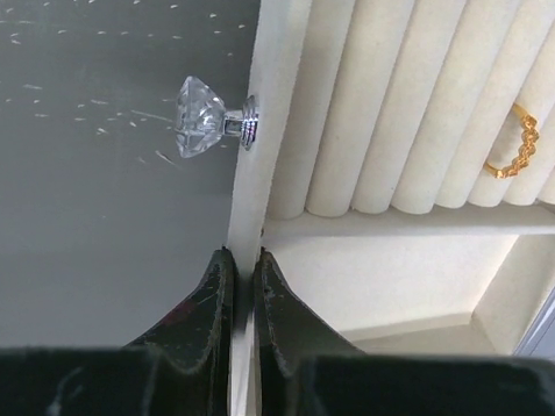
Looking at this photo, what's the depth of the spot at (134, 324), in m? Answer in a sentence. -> The camera is separated from the spot at (134, 324) by 0.289m.
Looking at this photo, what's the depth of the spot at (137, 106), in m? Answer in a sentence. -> The camera is separated from the spot at (137, 106) by 0.197m.
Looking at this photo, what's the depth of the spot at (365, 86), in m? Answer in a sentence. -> The camera is separated from the spot at (365, 86) by 0.171m.
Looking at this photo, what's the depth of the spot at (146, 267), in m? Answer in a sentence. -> The camera is separated from the spot at (146, 267) by 0.260m.
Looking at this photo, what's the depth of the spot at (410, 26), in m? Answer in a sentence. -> The camera is separated from the spot at (410, 26) by 0.168m.
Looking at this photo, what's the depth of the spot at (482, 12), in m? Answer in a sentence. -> The camera is separated from the spot at (482, 12) by 0.171m.
